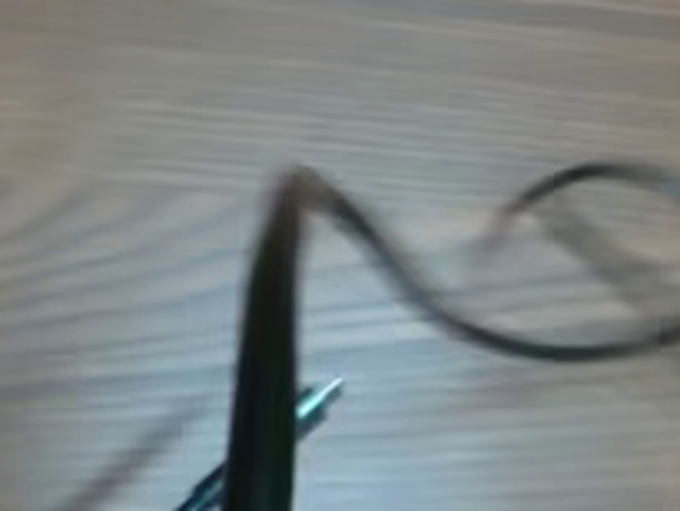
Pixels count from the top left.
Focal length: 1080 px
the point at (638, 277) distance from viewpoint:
44.5 cm
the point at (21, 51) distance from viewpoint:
40.8 cm
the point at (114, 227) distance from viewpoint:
39.9 cm
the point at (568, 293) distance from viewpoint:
43.6 cm
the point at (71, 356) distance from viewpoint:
38.3 cm
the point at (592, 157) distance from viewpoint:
45.4 cm
